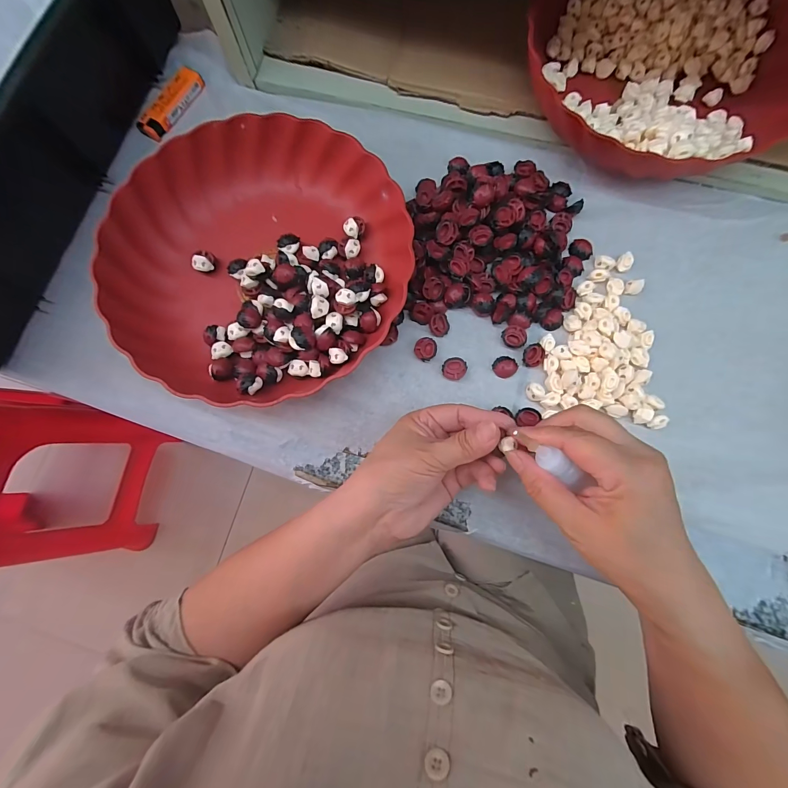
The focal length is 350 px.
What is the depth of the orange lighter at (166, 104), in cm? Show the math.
Endpoints: (197, 71), (144, 135)
Physical size: about 8.2 cm
Size in the image = sqrt((197 - 144)^2 + (135 - 71)^2) = 83 px
Depth = focal length * physical size / size in the image = 350 * 8.2 / 83 = 34.6 cm
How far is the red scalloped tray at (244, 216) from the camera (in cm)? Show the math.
Endpoints: (92, 259), (413, 259)
Physical size: about 27.3 cm
Size in the image = 413 - 92 = 321 px
Depth = focal length * physical size / size in the image = 350 * 27.3 / 321 = 29.8 cm
